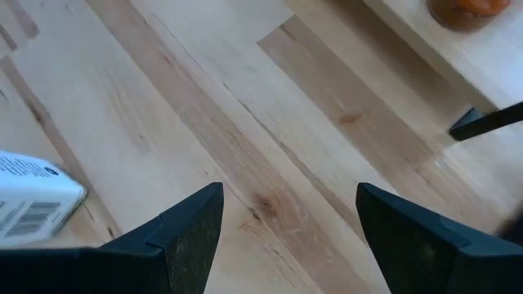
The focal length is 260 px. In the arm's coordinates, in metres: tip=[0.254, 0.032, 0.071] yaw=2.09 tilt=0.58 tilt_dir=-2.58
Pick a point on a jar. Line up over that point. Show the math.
Jar: pixel (462, 15)
Going straight down, the gripper lands at: (284, 199)
Offset right in the picture ≈ 0.108 m
Offset up in the picture ≈ 0.108 m
Picture right, in the arm's axes = (cos(yaw), sin(yaw)) = (cos(2.09), sin(2.09)) = (-0.496, 0.868)
Picture up, in the arm's axes = (-sin(yaw), cos(yaw)) = (-0.868, -0.496)
Move = offset right × picture right + offset up × picture up = 0.108 × (-0.496, 0.868) + 0.108 × (-0.868, -0.496) = (-0.147, 0.040) m
New position = tip + move = (0.254, 0.032) + (-0.147, 0.040) = (0.107, 0.072) m
Length of the move = √((-0.147)² + 0.040²) = 0.152 m
Already lined up (within 0.02 m)? 0.152 ≥ 0.02, so no
